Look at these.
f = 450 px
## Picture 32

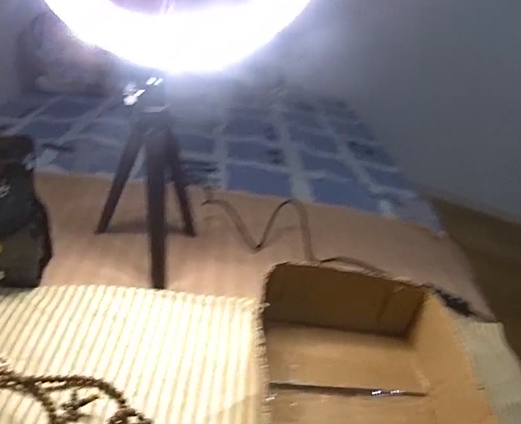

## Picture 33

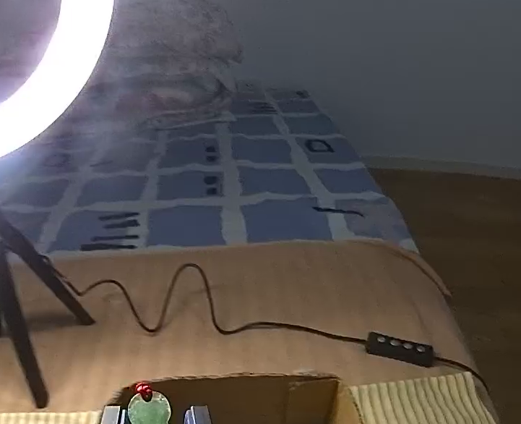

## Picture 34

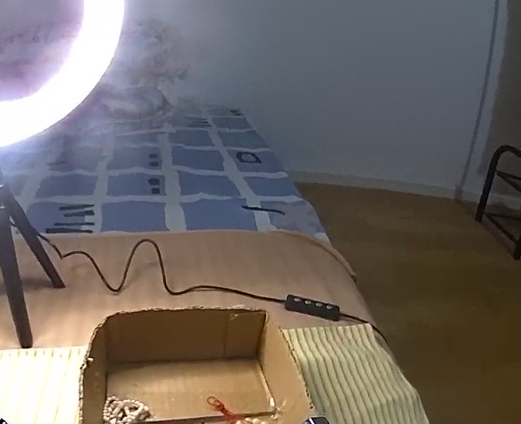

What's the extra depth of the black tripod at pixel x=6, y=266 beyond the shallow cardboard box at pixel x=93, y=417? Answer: 107 mm
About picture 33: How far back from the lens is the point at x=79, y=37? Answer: 269 mm
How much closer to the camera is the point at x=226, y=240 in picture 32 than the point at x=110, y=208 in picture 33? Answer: 169 mm
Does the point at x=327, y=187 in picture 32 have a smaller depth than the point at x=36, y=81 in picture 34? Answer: no
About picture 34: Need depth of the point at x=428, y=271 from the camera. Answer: 1404 mm
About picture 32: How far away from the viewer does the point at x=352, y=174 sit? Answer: 884 mm
